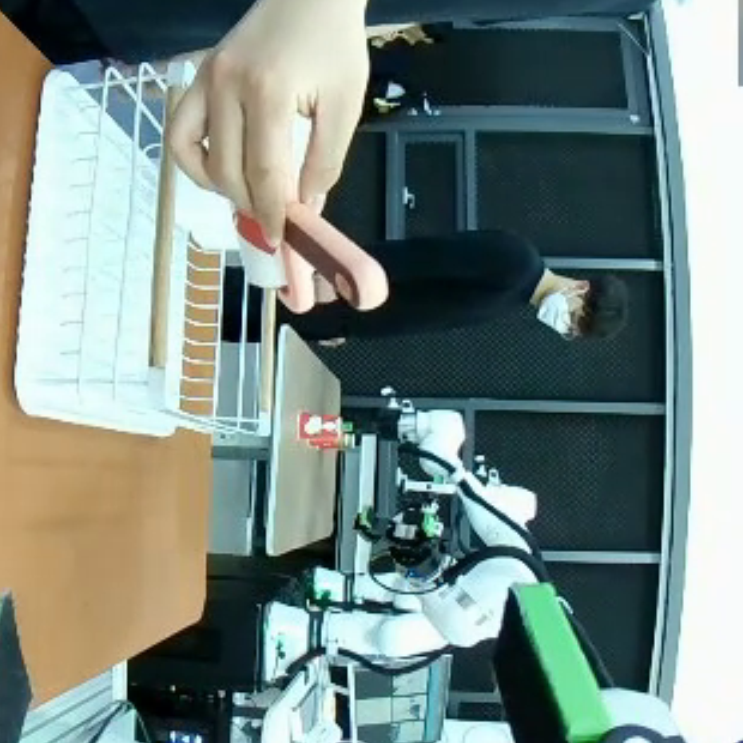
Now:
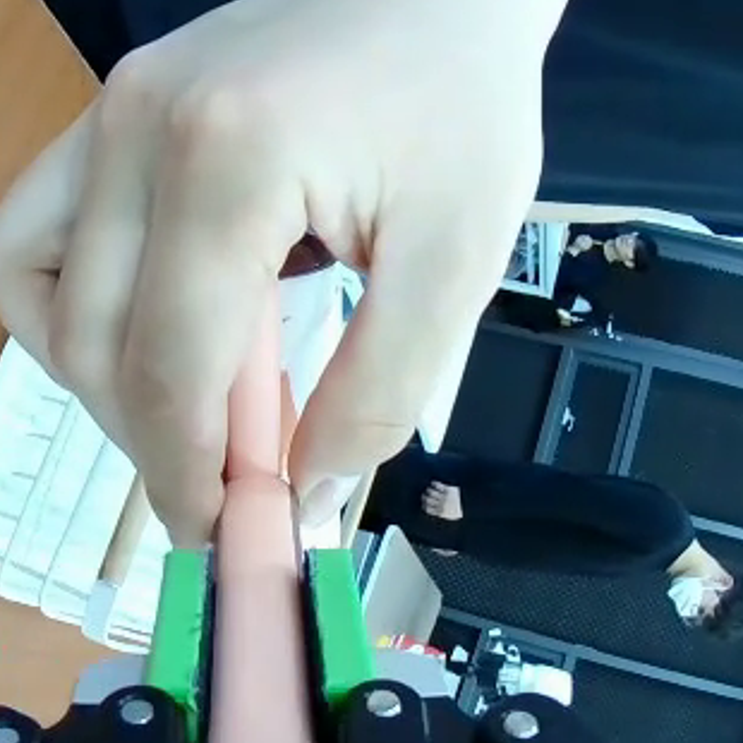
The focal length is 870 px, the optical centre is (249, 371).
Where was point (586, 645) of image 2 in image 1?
[479, 397]
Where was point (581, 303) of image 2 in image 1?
[394, 88]
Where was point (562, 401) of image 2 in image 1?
[398, 182]
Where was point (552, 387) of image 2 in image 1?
[386, 171]
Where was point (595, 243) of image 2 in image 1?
[398, 34]
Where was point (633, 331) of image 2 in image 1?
[449, 103]
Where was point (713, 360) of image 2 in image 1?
[531, 112]
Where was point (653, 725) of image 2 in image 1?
[563, 454]
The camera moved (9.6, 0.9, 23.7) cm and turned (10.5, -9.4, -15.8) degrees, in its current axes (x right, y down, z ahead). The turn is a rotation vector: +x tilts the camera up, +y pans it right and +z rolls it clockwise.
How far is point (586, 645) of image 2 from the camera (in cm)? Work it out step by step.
Same point in image 1: (479, 397)
Lens distortion: too large to triangulate
Estimated depth ~ 427.1 cm
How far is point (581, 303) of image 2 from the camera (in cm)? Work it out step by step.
Same point in image 1: (394, 88)
Lens distortion: too large to triangulate
Estimated depth ~ 475.9 cm
